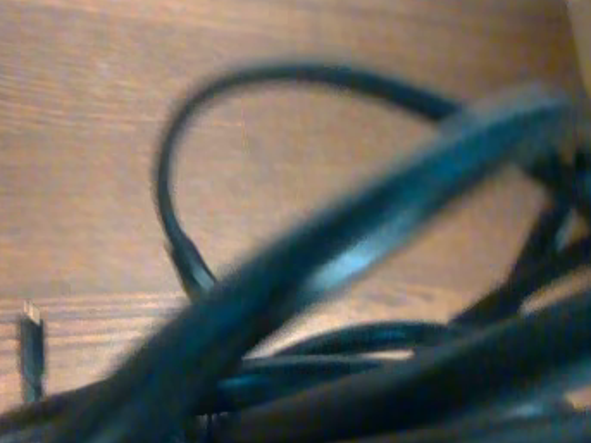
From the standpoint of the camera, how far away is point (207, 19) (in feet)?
1.67

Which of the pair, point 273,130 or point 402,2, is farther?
point 402,2

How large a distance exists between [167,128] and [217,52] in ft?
0.31

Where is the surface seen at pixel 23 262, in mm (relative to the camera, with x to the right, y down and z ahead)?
(-199, 30, 394)

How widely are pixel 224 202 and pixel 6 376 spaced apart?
21.9 centimetres

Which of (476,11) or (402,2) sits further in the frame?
(476,11)

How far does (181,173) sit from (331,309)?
7.53 inches

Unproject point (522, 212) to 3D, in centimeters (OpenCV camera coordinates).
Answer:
(27.8, -1.2, 71.8)

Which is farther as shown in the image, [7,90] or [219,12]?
[219,12]

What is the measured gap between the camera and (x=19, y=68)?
410mm

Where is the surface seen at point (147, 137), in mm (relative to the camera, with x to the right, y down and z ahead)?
(-126, -71, 461)

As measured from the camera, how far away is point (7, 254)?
0.39 metres

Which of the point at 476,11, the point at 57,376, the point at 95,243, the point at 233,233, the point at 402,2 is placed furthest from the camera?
the point at 476,11

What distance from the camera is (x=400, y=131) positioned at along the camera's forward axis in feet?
2.05

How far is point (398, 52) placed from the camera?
2.112ft

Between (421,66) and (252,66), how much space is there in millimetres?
231

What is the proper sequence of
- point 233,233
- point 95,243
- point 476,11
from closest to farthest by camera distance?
point 95,243 < point 233,233 < point 476,11

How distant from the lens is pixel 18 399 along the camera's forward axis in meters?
0.38

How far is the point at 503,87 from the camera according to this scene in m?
0.74

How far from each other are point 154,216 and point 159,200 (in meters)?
0.02

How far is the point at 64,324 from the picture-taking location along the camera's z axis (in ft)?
1.33

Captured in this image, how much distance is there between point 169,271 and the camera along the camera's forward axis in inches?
17.92

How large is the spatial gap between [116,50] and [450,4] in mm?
448
